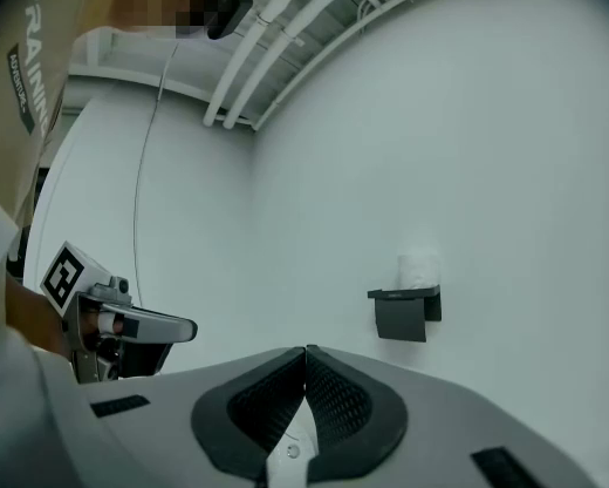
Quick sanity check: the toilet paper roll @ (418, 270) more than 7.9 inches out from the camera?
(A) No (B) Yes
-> (B)
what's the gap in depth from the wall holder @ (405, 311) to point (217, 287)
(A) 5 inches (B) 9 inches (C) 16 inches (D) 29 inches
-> (D)
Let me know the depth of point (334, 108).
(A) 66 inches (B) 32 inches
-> (B)
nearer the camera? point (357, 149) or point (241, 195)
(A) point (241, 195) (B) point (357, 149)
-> (B)
